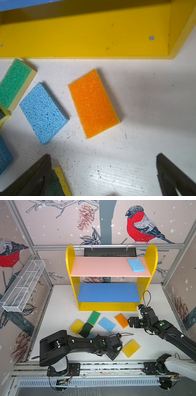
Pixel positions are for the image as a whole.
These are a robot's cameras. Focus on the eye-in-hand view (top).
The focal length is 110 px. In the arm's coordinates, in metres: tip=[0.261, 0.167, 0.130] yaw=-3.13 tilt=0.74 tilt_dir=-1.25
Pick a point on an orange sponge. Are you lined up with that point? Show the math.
Orange sponge: pixel (93, 103)
Going straight down, the gripper lands at: (120, 139)
Offset right in the picture ≈ -0.047 m
Offset up in the picture ≈ 0.065 m
Picture right, in the arm's axes = (cos(yaw), sin(yaw)) = (cos(-3.13), sin(-3.13)) = (-1.000, -0.012)
Picture up, in the arm's axes = (-sin(yaw), cos(yaw)) = (0.012, -1.000)
Move = offset right * picture right + offset up * picture up = -0.047 * (-1.000, -0.012) + 0.065 * (0.012, -1.000) = (0.048, -0.064) m
Target = tip + move = (0.261, 0.167) + (0.048, -0.064) = (0.309, 0.103) m
Distance to move = sqrt(0.048^2 + (-0.064)^2) = 0.080 m
Lined up (within 0.02 m)? 0.080 >= 0.02, so no
